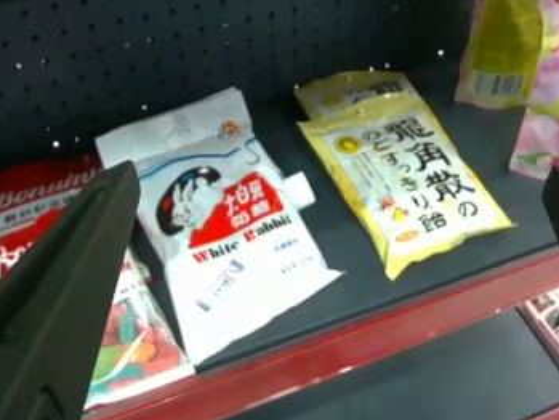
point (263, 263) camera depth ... 16.5 inches
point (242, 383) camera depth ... 16.0 inches
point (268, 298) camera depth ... 16.3 inches
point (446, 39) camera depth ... 24.4 inches
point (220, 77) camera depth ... 21.7 inches
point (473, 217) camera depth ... 18.2 inches
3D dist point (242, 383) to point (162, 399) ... 2.4 inches
